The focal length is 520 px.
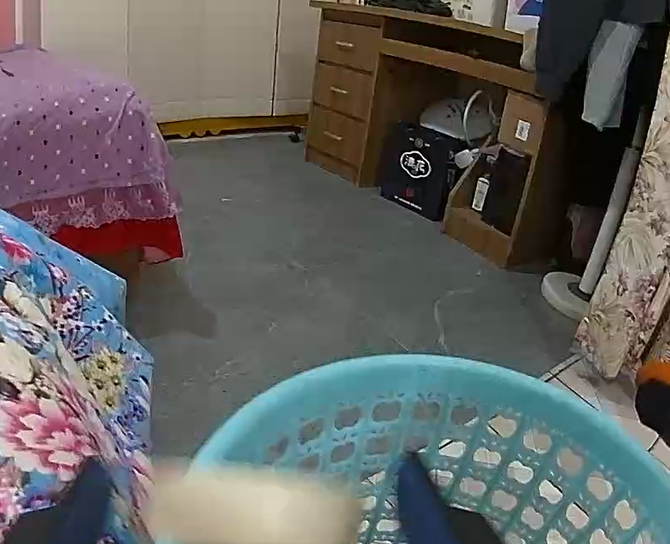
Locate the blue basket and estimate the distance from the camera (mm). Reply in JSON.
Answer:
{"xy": [666, 521], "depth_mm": 202}

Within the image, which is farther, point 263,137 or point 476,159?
point 263,137

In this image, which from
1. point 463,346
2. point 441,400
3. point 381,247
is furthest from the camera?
point 381,247

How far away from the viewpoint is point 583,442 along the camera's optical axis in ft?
0.83

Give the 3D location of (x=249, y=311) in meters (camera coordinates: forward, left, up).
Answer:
(1.200, 0.198, -0.091)

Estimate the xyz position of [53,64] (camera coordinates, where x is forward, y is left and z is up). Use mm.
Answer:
(1273, 778, 629)

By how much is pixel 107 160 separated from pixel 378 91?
4.195 feet

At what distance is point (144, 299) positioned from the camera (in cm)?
117.8

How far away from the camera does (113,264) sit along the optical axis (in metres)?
1.07

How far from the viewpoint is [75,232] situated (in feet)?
3.08

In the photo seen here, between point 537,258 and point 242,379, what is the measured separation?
116.7 cm

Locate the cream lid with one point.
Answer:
[254, 516]

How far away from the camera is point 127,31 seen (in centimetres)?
205.3

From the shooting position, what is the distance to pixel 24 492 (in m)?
0.16

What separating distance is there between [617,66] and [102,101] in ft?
3.90

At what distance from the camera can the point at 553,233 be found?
168.4cm

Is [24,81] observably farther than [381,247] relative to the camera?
No

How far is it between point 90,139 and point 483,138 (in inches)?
54.30

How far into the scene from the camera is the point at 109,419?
30.3cm
